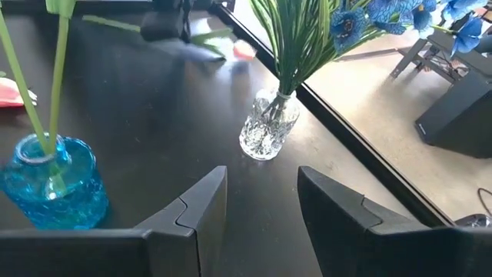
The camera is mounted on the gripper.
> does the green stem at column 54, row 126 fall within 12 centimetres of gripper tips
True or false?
False.
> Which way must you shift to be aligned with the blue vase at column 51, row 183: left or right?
Left.
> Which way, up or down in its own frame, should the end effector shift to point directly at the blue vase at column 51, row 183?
Down.
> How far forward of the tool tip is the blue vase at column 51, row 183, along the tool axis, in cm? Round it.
7 centimetres.
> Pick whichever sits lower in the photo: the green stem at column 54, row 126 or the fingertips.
The fingertips.
